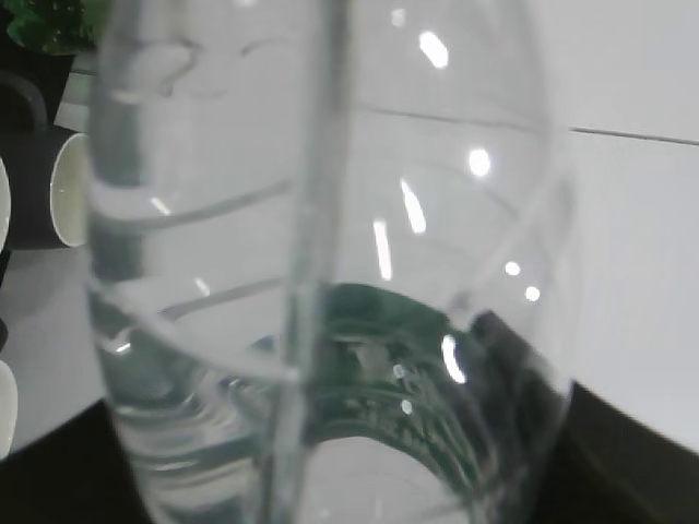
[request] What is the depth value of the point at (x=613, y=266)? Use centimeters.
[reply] about 39.8 cm
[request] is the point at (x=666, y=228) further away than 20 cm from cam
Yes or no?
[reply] yes
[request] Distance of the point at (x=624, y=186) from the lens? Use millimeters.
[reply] about 403 mm
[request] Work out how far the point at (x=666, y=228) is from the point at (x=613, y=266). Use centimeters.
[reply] about 4.7 cm
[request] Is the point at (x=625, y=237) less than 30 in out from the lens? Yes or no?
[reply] yes
